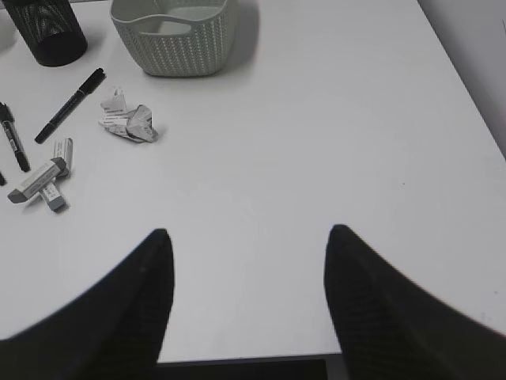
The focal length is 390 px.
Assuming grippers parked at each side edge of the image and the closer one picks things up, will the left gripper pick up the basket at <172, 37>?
Yes.
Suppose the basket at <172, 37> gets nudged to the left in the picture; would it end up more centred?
No.
